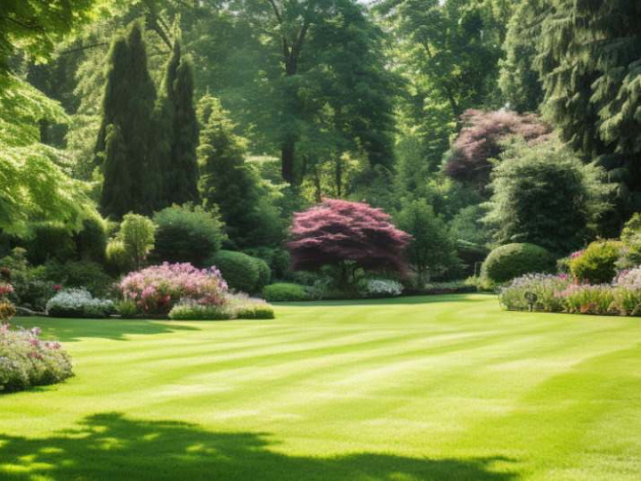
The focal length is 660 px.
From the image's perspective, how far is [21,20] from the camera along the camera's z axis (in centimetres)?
565

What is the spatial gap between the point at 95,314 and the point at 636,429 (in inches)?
528

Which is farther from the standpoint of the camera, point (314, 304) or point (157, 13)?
point (157, 13)

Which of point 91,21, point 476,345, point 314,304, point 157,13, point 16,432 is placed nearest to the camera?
point 16,432

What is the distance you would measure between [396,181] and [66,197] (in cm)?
3110

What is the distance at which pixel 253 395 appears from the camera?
682cm

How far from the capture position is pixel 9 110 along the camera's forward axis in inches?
528

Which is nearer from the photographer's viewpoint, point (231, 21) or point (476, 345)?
point (476, 345)

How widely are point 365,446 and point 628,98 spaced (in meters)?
23.7

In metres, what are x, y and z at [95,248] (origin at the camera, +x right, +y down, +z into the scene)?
(-7.29, 0.25, 21.09)

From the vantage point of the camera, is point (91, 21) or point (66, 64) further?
point (66, 64)

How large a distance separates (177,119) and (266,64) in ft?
49.7

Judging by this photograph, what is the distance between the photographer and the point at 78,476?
164 inches

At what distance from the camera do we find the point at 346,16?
41.6m

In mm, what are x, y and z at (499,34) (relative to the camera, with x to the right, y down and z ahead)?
(12085, -13988, 45557)

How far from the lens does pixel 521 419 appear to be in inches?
227

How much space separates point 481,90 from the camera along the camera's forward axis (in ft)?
153

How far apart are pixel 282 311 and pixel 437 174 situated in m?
27.5

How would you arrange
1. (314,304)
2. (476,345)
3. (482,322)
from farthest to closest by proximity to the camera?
(314,304) → (482,322) → (476,345)

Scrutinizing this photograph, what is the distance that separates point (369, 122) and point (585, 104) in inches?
676

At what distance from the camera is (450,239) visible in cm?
3075

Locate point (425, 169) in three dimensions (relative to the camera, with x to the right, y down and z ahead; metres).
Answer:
(6.90, -4.64, 43.79)

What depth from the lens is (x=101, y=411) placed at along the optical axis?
6075 millimetres
